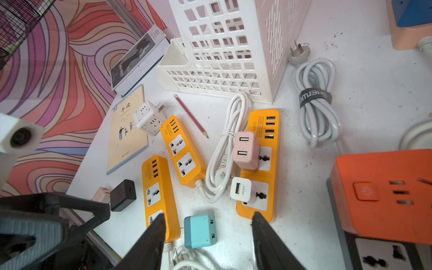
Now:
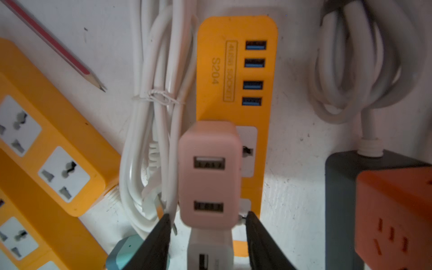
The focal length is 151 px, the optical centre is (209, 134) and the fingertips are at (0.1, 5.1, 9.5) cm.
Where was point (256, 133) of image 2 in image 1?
[271, 150]
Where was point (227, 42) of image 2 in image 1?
[259, 117]
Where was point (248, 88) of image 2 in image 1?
[267, 132]
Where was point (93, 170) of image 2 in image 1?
[198, 162]
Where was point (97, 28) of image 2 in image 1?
[212, 117]
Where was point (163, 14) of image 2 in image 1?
[238, 110]
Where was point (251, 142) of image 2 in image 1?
[268, 154]
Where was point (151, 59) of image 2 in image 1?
[231, 122]
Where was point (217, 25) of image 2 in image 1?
[256, 112]
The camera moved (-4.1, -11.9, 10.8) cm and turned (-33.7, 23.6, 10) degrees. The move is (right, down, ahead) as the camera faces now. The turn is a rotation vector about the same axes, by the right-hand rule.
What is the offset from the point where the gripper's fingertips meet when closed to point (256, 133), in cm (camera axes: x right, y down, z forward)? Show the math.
Match in image 1: (271, 150)
Lens distortion: small
Corrected for the turn = (271, 150) rotated by (33.7, -23.6, -10) degrees = (201, 50)
Disparity in y = 50 - 133 = -83 px
Pixels from centre = 50 - 134 = -84 px
Depth = (focal length * move down - pixels from centre * move ahead) / disparity = (151 * (-11.9) - (-84) * 10.8) / (-83) = (-1796.9 - (-907.2)) / (-83) = -889.7 / (-83) = 10.7 cm
Right of the camera = (x - centre x) * depth / focal length = (256 - 209) * 10.7 / 151 = 3.3 cm
Down from the camera = (y - centre y) * depth / focal length = (133 - 134) * 10.7 / 151 = -0.1 cm
Offset = (right, down, depth) - fingertips = (3.3, -0.1, 10.7) - (0.1, 5.1, 9.5) = (3.2, -5.2, 1.2) cm
Between the fingers? no
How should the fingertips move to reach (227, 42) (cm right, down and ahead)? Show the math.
Match in image 1: (259, 117)
Lens distortion: small
Corrected for the turn = (259, 117) rotated by (33.7, -23.6, -10) degrees = (184, 4)
Disparity in x = 184 - 227 = -43 px
Pixels from centre = 184 - 209 = -25 px
Depth = (focal length * move right - pixels from centre * move ahead) / disparity = (151 * (-4.1) - (-25) * 10.8) / (-43) = (-619.1 - (-270)) / (-43) = -349.1 / (-43) = 8.1 cm
Right of the camera ~ 1.0 cm
Down from the camera ~ -4.6 cm
Offset = (right, down, depth) - fingertips = (1.0, -4.6, 8.1) - (0.1, 5.1, 9.5) = (0.9, -9.7, -1.4) cm
Between the fingers? no
